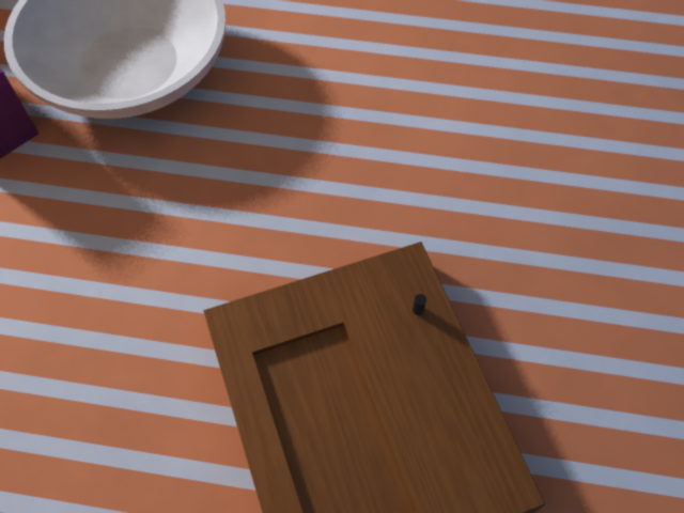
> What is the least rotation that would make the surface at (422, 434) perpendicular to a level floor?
approx. 90°
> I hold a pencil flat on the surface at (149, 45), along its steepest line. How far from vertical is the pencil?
approx. 90°
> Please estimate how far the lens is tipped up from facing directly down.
approx. 29°
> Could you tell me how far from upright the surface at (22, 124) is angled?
approx. 0°
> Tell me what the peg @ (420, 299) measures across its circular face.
approx. 6 mm
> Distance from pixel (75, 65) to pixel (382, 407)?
approx. 303 mm
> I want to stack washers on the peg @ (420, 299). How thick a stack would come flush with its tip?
approx. 13 mm
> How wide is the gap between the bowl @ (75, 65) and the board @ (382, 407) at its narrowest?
approx. 131 mm
